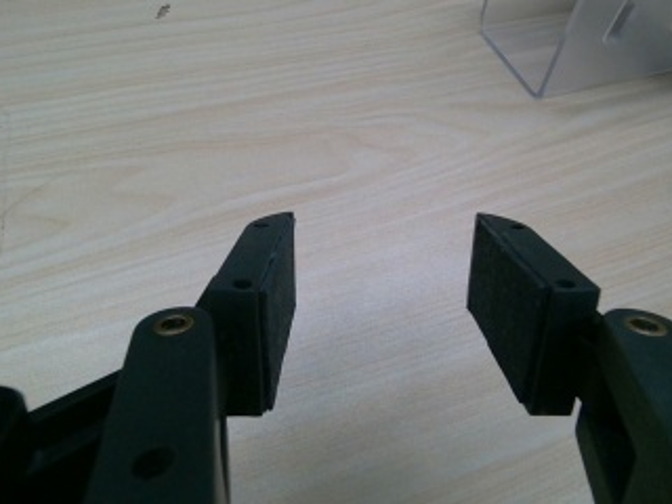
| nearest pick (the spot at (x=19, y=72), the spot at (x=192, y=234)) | the spot at (x=192, y=234) |
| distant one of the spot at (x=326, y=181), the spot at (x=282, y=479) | the spot at (x=326, y=181) |
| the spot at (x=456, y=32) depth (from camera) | 25.9 centimeters |
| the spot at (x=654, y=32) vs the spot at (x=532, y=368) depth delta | 12.7 centimeters |
